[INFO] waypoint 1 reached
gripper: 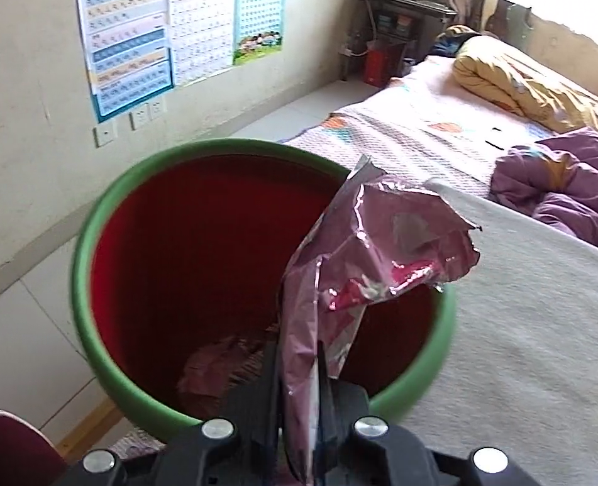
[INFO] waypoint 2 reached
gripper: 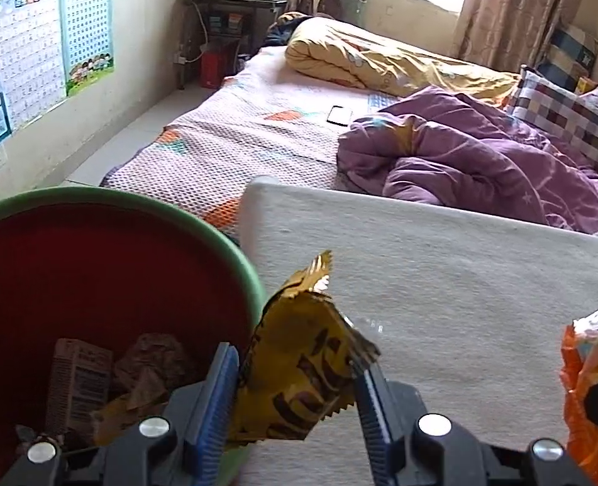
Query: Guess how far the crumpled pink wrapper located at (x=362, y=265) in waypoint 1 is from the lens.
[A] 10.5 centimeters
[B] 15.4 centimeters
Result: A
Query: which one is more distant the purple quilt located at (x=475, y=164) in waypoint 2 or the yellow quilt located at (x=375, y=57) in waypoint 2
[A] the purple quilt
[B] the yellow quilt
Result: B
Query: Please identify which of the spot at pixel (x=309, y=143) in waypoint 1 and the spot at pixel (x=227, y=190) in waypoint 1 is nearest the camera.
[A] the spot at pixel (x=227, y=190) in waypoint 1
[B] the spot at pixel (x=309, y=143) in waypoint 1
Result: A
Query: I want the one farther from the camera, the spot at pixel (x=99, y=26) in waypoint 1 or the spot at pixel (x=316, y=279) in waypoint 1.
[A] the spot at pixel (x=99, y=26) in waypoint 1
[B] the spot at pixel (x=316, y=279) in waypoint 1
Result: A
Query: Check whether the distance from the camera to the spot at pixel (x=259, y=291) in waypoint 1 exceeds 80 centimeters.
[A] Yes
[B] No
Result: B
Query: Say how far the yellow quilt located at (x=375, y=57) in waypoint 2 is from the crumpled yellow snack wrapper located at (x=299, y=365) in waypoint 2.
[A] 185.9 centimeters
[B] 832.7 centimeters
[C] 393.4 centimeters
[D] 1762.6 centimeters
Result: A
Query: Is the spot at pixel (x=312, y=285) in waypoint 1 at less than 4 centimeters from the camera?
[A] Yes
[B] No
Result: B
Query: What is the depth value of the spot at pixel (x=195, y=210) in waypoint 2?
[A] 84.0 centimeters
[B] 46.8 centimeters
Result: A
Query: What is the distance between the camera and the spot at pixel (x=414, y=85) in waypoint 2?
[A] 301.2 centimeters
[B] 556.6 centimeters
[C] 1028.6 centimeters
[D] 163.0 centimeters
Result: D
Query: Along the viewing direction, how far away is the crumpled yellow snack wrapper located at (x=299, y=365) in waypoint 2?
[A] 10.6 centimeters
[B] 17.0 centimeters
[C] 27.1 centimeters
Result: A
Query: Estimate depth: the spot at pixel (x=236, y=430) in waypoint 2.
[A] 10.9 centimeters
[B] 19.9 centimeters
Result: A
